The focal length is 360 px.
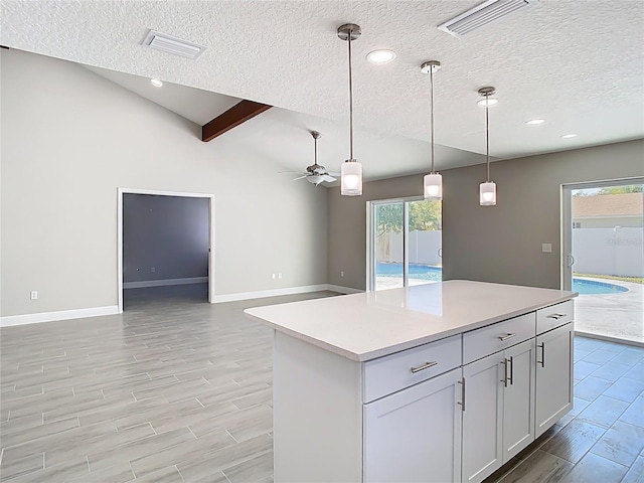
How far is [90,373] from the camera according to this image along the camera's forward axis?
3.51 m

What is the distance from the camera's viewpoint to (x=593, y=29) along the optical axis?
2006 millimetres

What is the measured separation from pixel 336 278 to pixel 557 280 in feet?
15.2

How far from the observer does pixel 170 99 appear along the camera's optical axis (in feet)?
19.8

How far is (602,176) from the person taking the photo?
4586mm

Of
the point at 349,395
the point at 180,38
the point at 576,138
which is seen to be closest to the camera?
the point at 349,395

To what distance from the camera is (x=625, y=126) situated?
12.4ft

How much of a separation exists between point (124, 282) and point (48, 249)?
385cm

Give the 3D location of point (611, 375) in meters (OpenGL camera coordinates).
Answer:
(2.75, -1.28, -3.46)

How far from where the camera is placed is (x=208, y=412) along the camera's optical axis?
9.12ft

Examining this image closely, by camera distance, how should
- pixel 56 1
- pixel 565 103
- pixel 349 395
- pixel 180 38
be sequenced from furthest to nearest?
pixel 565 103
pixel 180 38
pixel 56 1
pixel 349 395

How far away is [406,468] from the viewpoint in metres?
1.52

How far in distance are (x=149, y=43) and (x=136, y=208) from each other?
8.10 m

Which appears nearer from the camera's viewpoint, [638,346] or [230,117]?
[638,346]

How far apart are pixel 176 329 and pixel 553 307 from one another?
4.59m

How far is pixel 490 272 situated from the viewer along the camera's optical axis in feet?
18.8

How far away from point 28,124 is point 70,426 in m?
4.81

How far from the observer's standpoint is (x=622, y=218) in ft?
14.8

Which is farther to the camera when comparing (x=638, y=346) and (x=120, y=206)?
(x=120, y=206)

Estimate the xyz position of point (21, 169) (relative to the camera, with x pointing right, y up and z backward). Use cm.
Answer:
(-437, 105, -531)

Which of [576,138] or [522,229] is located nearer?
[576,138]

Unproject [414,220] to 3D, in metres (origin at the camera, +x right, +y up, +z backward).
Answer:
(1.79, 0.40, -7.10)

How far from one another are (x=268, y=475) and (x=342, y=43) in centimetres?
253
